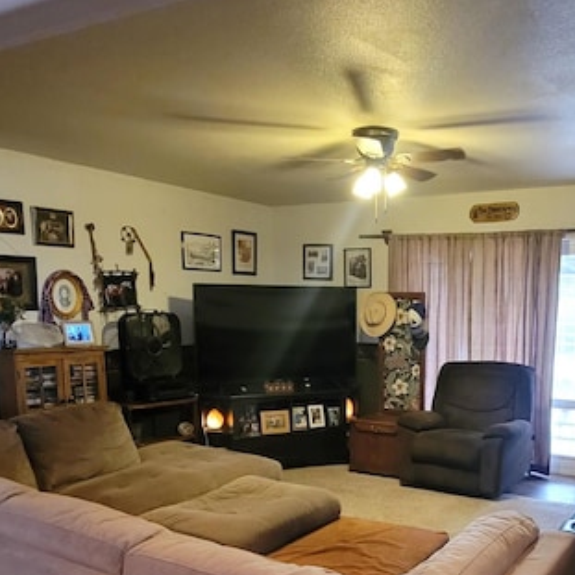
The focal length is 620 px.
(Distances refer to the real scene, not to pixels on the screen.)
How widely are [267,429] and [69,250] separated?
2.00 meters

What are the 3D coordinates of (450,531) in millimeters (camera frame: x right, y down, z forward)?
(1009, 1520, 3605)

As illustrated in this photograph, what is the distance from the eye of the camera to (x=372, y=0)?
83.2 inches

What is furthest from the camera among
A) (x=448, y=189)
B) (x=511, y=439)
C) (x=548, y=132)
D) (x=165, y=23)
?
(x=448, y=189)

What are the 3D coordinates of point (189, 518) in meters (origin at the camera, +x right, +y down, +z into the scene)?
(-0.41, 1.00, 2.67)

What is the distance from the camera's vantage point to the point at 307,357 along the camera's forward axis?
552 centimetres

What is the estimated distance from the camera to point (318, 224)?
6.31 m

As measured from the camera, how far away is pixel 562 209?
16.1 ft

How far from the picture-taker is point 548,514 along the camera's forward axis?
385 centimetres

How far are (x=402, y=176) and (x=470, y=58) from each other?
1.54m

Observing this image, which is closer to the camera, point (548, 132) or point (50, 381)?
point (548, 132)

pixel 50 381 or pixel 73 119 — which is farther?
pixel 50 381

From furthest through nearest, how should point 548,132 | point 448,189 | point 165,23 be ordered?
point 448,189
point 548,132
point 165,23

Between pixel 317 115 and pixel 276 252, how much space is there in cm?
342

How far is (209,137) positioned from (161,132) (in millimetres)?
257

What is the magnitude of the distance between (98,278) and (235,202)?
169 centimetres

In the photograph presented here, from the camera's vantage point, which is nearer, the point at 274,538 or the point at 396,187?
the point at 274,538

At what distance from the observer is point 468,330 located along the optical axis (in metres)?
5.26

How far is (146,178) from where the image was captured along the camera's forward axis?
542 centimetres

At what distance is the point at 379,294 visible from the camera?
5.55m

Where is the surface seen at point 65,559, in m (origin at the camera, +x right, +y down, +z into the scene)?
(-0.55, 0.69, 1.59)

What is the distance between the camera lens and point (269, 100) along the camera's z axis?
3100mm

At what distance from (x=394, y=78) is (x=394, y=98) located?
257mm
